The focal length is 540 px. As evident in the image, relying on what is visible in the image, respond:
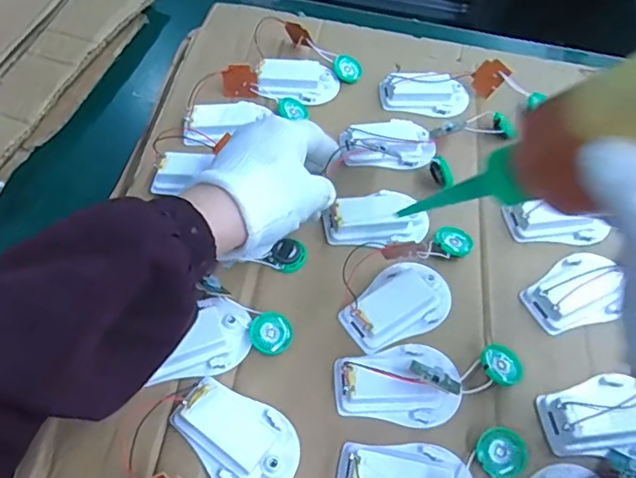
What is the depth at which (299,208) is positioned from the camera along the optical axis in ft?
1.057

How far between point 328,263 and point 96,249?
0.191 meters

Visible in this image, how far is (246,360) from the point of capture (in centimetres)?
36.0

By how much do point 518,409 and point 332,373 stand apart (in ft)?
0.398

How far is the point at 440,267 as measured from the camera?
406 mm

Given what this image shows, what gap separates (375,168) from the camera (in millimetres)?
461

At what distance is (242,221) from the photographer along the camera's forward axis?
0.297 meters

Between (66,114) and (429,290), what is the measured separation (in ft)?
1.242

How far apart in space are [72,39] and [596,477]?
0.555m

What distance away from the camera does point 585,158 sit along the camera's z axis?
0.702 ft

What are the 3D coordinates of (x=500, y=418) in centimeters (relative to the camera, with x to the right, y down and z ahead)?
(11.6, 11.4, 34.8)

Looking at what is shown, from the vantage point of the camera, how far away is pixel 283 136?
327mm

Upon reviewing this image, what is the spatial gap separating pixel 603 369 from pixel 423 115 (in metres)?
0.253

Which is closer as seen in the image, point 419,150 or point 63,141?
point 419,150

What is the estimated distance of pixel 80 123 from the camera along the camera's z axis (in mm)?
521

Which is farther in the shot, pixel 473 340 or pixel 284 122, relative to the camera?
pixel 473 340

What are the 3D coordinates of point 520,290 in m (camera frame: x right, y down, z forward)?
(0.147, 0.038, 0.398)

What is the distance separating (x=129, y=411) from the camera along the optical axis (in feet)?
1.109

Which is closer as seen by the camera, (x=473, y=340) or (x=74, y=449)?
(x=74, y=449)

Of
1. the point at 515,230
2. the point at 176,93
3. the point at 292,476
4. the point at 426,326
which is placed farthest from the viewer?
the point at 176,93

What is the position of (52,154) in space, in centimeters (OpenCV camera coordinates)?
(-24.5, -7.8, 49.9)

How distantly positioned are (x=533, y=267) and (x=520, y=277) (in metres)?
0.014

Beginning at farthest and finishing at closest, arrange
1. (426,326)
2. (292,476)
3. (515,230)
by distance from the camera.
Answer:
(515,230), (426,326), (292,476)
